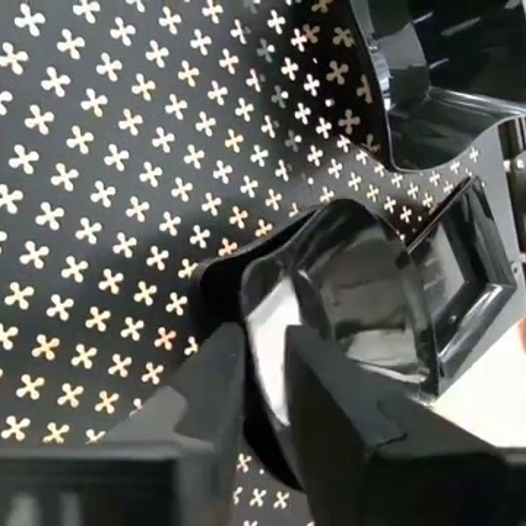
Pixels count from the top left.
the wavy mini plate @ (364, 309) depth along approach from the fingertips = 5 cm
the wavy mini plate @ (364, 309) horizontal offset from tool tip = Right by 4 cm
